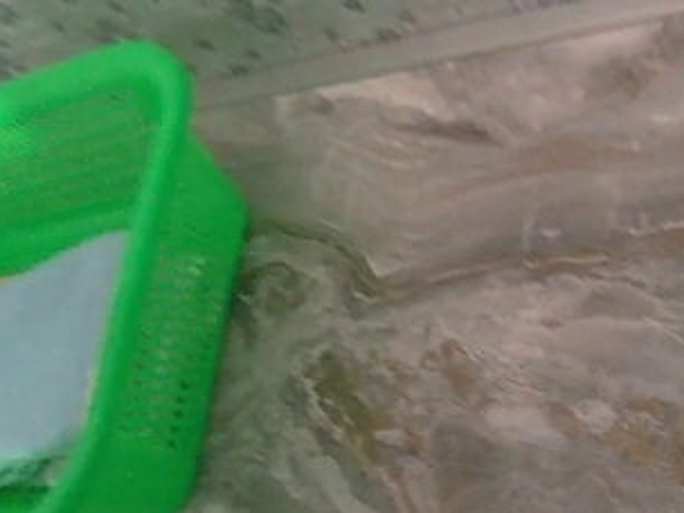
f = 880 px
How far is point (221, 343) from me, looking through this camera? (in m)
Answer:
0.46 metres.
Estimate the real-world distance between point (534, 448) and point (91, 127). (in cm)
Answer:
31 centimetres.
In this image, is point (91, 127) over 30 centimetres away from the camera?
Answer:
Yes.
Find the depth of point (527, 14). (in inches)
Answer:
18 inches.
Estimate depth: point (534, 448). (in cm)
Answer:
34 centimetres.
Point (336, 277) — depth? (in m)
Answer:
0.45 metres.
